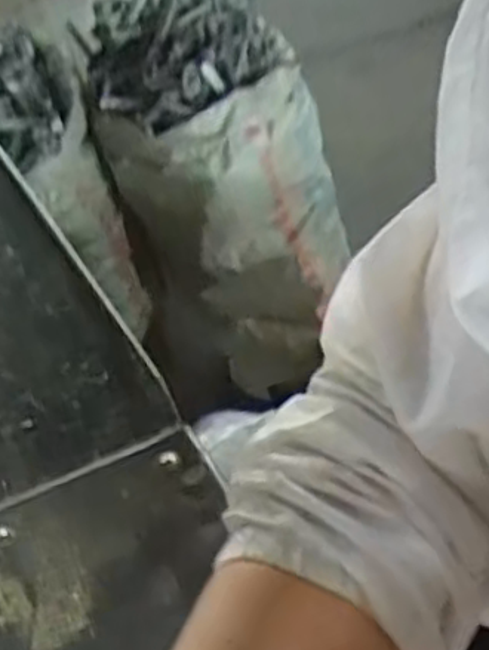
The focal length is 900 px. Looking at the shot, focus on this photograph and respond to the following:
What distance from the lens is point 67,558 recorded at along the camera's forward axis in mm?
441

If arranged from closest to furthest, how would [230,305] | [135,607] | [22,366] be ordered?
[135,607] < [22,366] < [230,305]

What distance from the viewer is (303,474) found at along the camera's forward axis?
1.006 ft

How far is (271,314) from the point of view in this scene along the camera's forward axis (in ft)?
4.56

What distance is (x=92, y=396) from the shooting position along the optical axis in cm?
53.5

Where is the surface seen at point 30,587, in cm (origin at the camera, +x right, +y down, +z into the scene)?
(-10.5, 12.8, 43.1)

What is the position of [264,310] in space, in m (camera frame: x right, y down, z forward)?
(0.030, -0.020, 1.380)

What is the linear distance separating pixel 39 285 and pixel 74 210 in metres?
0.64

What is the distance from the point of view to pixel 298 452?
31.7 centimetres

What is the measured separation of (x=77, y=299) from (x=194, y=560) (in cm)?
21.6

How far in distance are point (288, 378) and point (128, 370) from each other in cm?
88.2

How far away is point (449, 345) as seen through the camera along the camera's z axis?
28.8 centimetres

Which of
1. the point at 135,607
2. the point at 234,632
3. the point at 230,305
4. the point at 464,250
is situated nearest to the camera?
the point at 464,250

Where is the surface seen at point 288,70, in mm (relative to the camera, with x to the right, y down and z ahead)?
(57, -326, 1228)

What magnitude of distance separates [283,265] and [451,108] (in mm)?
1103

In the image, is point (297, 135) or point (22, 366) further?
point (297, 135)

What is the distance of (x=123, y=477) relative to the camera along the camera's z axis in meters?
0.48

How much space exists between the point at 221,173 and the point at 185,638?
97.1 cm

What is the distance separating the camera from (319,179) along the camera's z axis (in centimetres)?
133.6

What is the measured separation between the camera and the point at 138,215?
121.8cm

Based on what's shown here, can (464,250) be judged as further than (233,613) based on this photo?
No

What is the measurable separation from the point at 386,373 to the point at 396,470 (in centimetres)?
3.4

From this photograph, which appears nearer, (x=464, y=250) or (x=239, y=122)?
(x=464, y=250)
